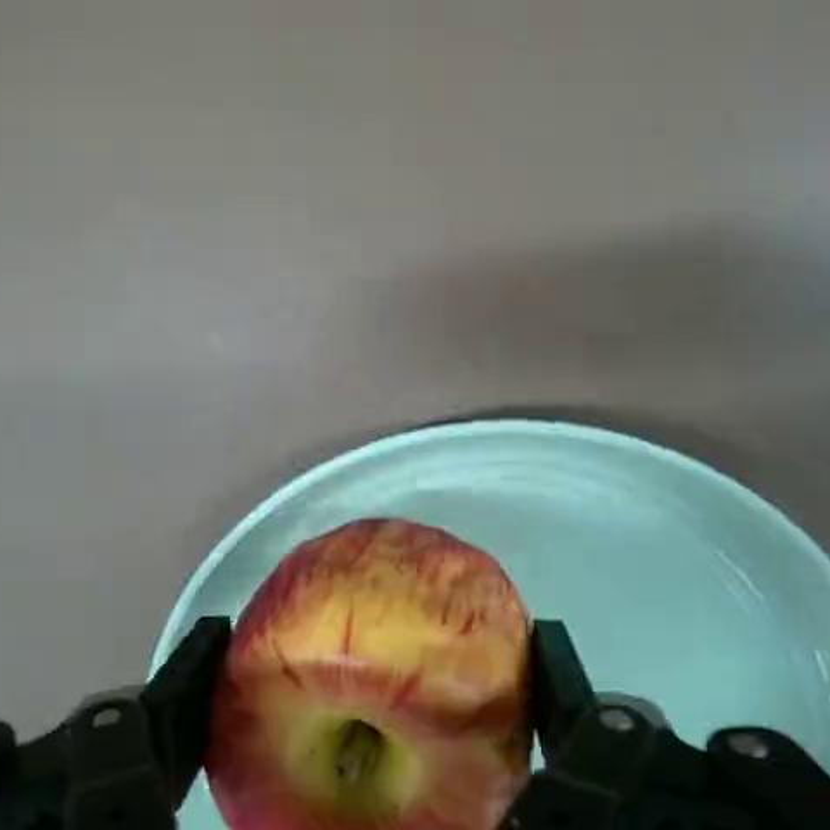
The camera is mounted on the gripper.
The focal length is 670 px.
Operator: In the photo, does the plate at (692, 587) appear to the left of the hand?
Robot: no
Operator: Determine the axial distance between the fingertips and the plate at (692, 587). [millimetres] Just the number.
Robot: 21
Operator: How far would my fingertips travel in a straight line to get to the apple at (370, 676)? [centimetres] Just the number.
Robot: 4.3
